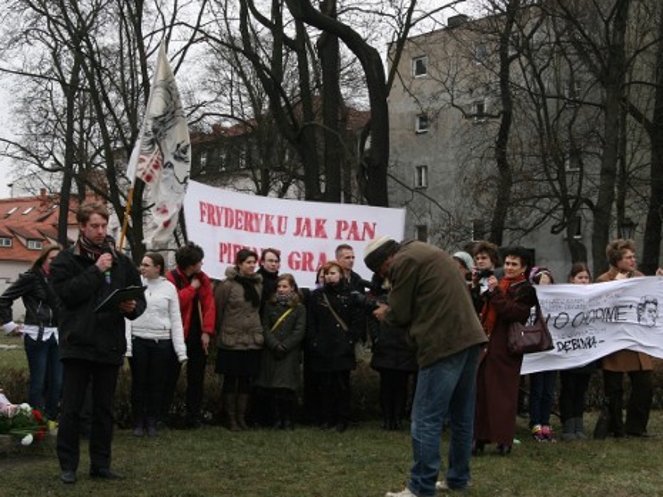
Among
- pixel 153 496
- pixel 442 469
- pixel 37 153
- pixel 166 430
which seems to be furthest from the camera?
pixel 37 153

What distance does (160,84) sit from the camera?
11493 millimetres

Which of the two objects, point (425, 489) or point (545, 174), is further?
point (545, 174)

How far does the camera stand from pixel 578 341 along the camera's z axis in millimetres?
11255

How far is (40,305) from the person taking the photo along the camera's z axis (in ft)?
35.7

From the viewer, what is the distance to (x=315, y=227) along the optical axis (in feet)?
42.8

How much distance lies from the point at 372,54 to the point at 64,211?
1554cm

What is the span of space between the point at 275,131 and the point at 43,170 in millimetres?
7156

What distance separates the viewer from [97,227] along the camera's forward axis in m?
7.72

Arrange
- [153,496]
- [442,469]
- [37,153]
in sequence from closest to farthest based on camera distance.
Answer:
[153,496] < [442,469] < [37,153]

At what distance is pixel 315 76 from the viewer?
1008 inches

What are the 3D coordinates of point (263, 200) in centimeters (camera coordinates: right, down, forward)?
(-81, -58, 1273)

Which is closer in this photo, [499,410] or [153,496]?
[153,496]

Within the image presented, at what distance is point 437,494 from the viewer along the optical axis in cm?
744

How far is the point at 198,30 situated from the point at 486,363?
14.3 m

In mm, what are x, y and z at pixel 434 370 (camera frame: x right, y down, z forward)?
(697, 834, 7309)

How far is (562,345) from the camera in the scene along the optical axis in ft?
36.9

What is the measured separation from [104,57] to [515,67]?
52.6 feet

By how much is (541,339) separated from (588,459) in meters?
1.13

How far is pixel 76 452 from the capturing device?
7.72m

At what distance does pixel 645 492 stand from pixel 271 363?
191 inches

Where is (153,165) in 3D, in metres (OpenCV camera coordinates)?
(-1.87, -0.87, 11.19)

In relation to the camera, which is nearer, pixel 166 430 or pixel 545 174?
pixel 166 430
